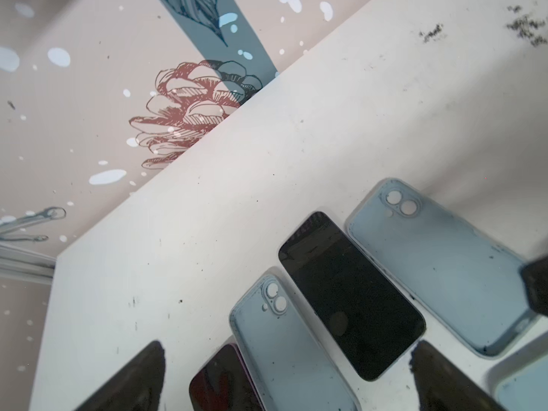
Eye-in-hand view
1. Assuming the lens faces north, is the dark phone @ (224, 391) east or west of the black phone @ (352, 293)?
west
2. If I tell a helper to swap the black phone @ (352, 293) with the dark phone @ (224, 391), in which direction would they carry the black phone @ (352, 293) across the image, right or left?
left
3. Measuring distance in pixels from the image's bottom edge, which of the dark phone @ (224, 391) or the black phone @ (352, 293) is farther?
the black phone
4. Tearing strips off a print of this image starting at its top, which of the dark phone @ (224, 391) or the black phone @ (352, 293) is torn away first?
the black phone
